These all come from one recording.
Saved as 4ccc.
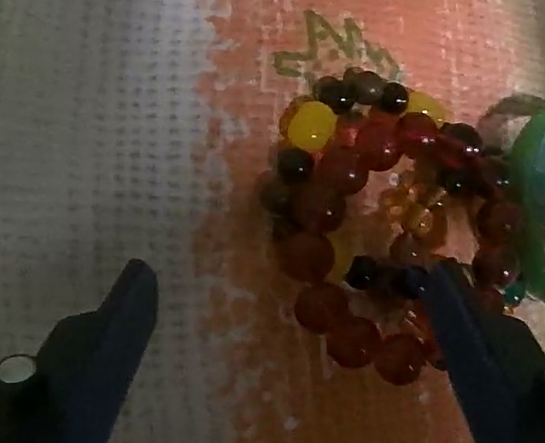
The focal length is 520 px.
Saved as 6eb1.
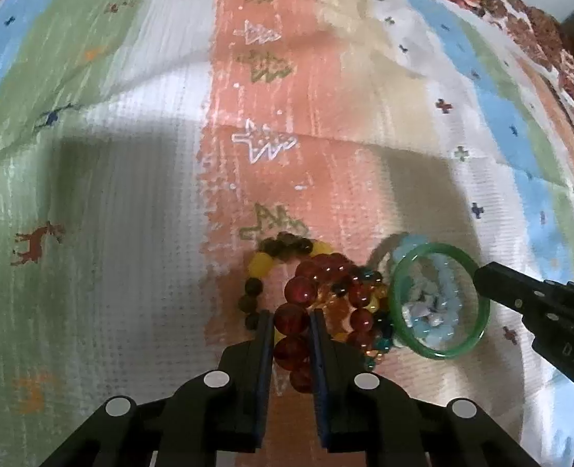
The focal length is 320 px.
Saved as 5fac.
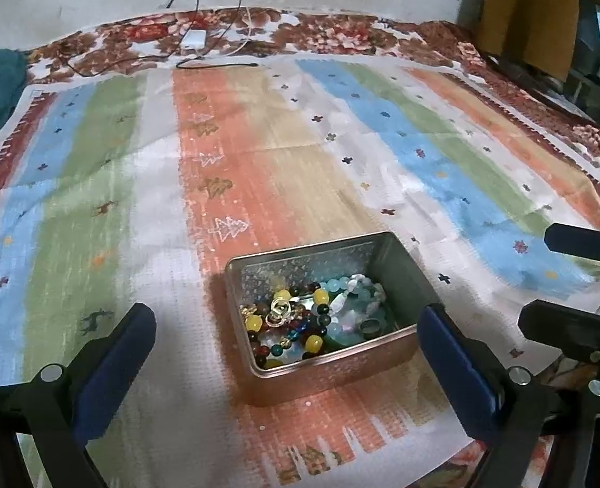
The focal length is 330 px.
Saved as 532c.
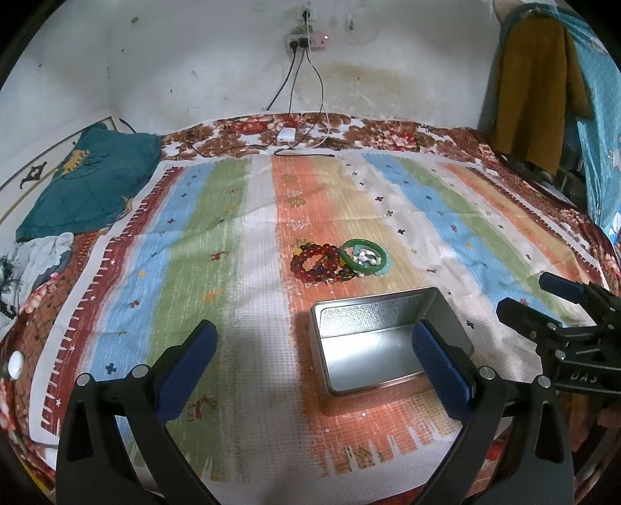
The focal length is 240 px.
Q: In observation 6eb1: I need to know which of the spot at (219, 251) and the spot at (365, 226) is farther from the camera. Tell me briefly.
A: The spot at (365, 226), I'd say.
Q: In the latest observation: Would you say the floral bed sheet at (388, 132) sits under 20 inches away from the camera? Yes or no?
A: no
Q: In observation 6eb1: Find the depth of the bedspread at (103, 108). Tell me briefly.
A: Maybe 6.4 inches.
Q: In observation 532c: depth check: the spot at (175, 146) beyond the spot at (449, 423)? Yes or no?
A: yes
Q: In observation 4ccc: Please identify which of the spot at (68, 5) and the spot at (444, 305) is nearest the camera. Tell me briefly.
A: The spot at (444, 305), by the look of it.
